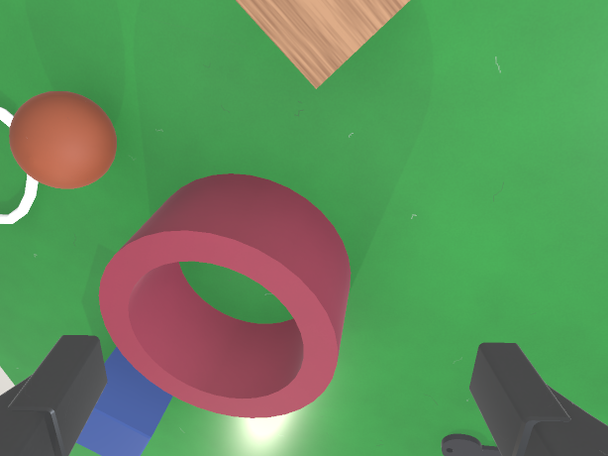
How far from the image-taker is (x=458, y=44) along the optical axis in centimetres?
15.1

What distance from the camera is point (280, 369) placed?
20.4cm

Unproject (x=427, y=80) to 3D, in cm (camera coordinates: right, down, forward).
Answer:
(4.4, -5.3, 16.0)

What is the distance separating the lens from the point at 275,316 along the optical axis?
0.236m

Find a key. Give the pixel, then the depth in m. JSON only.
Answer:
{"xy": [466, 449], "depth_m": 0.256}

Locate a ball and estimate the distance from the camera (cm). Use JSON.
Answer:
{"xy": [62, 140], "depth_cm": 16.1}

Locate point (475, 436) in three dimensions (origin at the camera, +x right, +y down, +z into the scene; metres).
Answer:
(0.096, 0.116, 0.254)

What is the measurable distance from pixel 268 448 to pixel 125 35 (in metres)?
0.265

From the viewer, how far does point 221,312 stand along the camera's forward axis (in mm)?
242

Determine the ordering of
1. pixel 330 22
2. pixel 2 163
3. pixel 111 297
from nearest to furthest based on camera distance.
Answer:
pixel 330 22
pixel 111 297
pixel 2 163

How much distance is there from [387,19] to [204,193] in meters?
0.098

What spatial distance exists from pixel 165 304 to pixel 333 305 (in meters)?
0.091

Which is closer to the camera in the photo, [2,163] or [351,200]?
[351,200]

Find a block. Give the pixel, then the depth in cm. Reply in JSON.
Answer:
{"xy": [322, 4], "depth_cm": 12.1}

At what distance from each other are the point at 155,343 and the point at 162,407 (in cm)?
7.5

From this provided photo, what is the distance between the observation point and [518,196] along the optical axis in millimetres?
176

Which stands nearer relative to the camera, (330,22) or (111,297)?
(330,22)

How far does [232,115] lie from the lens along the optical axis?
0.592 feet

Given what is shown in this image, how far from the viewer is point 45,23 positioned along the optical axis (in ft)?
0.573

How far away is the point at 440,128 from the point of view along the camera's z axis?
16.8 centimetres

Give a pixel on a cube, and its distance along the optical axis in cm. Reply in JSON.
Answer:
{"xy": [124, 413], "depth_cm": 24.3}
